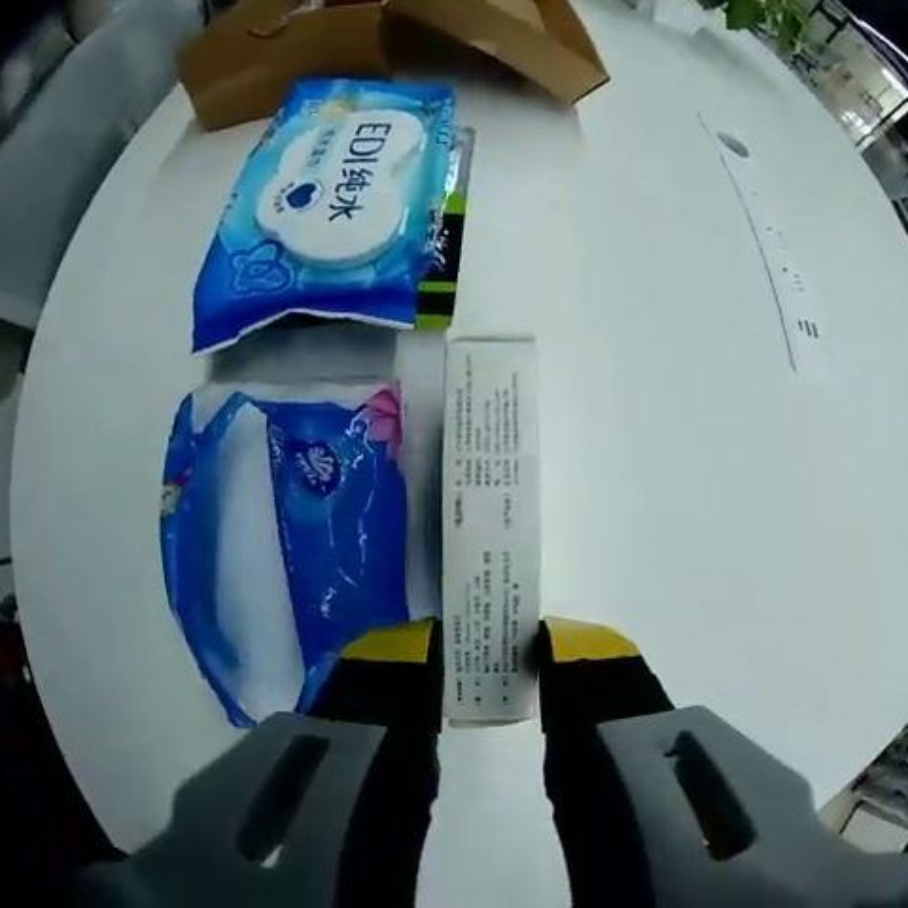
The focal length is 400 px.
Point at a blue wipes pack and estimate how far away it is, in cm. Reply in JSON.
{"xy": [333, 207], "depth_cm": 14.1}
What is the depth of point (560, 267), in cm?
19.4
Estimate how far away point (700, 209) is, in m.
0.222
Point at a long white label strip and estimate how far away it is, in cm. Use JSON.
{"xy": [490, 436], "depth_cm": 11.5}
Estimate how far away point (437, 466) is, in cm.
16.9
